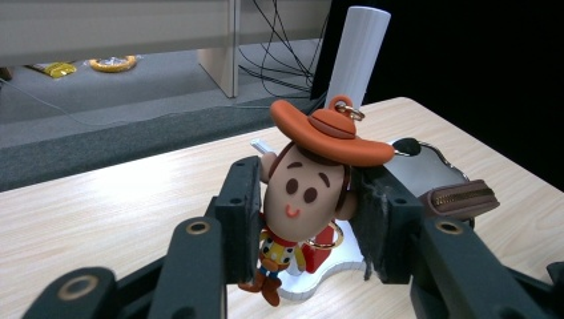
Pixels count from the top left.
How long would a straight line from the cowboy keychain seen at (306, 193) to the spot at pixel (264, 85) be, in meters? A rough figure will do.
Approx. 1.84 meters.
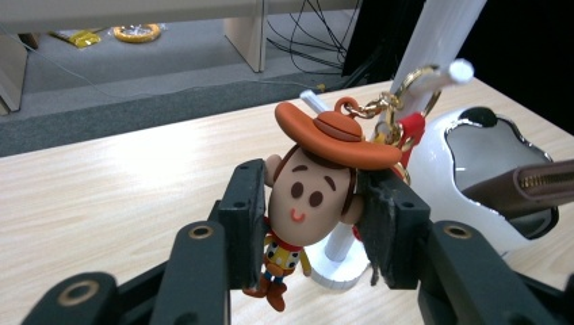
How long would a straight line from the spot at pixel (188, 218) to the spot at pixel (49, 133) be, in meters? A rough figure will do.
Approx. 1.21 meters.
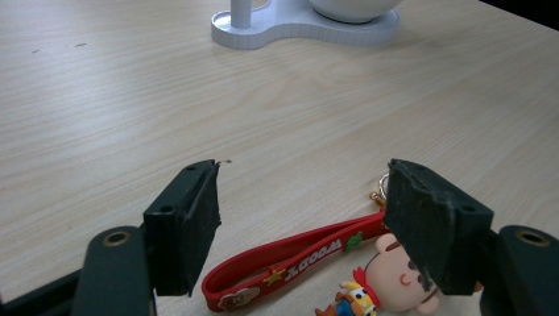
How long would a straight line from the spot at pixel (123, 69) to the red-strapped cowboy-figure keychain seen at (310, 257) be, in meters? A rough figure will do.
Approx. 0.21 meters.
